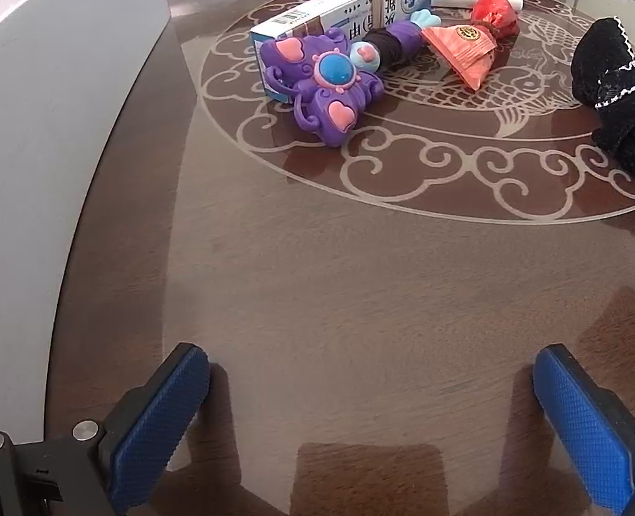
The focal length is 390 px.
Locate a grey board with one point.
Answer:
(2, 152)

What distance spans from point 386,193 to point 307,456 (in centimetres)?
10.2

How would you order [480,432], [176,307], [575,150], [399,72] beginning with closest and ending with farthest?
1. [480,432]
2. [176,307]
3. [575,150]
4. [399,72]

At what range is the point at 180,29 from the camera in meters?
0.277

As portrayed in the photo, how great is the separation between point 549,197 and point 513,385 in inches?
3.31

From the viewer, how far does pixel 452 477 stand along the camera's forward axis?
0.093 m

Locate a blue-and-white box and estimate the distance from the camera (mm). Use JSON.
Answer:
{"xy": [347, 6], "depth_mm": 172}

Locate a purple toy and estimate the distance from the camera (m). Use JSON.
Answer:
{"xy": [325, 84], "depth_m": 0.154}

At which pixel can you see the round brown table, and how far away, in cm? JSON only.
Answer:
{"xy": [352, 292], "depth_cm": 13.0}

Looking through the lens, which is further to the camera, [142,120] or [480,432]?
[142,120]

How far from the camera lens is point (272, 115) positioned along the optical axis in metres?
0.187

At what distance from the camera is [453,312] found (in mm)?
121

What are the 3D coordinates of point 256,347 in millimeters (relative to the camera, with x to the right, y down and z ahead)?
(-20, 29, 123)

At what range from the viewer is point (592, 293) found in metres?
0.116

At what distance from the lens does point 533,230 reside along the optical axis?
134 millimetres

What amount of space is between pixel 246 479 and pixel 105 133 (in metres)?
0.192

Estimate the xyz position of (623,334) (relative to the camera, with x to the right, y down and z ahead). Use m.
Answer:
(0.108, 0.030, 0.105)

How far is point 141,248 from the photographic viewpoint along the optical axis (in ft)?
0.493

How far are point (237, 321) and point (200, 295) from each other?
18mm

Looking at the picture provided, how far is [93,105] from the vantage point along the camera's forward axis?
0.177 m

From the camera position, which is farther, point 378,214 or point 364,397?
point 378,214
